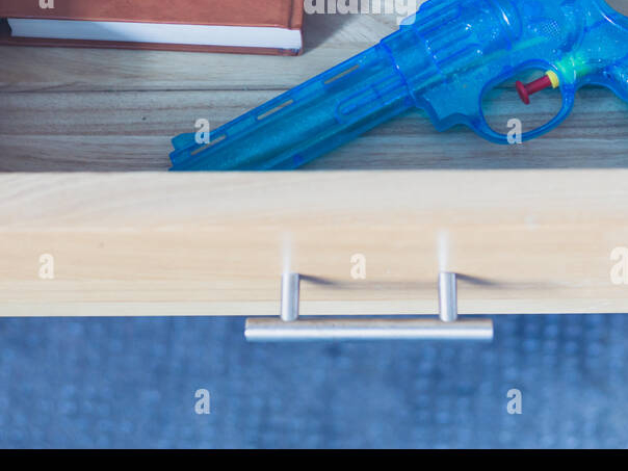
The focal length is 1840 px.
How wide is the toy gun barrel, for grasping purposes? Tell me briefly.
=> Looks like 0.031 m.
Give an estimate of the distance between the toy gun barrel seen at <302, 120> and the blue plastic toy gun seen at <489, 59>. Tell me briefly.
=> 0.086 m or so.
